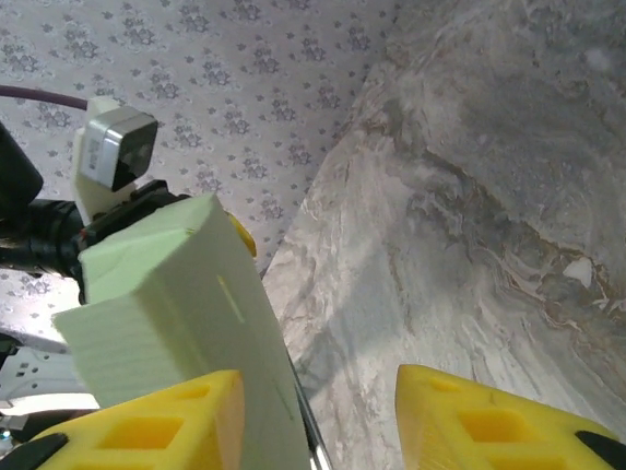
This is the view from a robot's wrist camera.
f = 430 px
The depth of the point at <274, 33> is 71.0 cm.
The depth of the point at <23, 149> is 66.5 cm.
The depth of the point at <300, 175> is 80.9 cm.
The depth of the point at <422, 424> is 7.4 cm.
